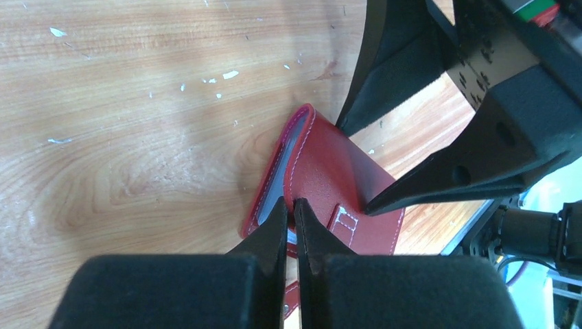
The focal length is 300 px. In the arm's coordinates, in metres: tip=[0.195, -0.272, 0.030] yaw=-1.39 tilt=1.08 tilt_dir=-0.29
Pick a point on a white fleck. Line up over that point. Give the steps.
White fleck: pixel (233, 73)
Going straight down, the gripper lands at: (266, 200)
Offset right in the picture ~ -0.023 m
Offset up in the picture ~ 0.067 m
Picture right, in the arm's axes = (cos(yaw), sin(yaw)) = (cos(-1.39), sin(-1.39)) = (0.180, -0.984)
Picture up, in the arm's axes = (-sin(yaw), cos(yaw)) = (0.984, 0.180)
Move = offset right * picture right + offset up * picture up = -0.023 * (0.180, -0.984) + 0.067 * (0.984, 0.180) = (0.062, 0.035) m
Target = tip + move = (0.195, -0.272) + (0.062, 0.035) = (0.257, -0.237) m
Distance to move = sqrt(0.062**2 + 0.035**2) = 0.071 m
Lined up already (within 0.02 m)? 0.071 >= 0.02, so no
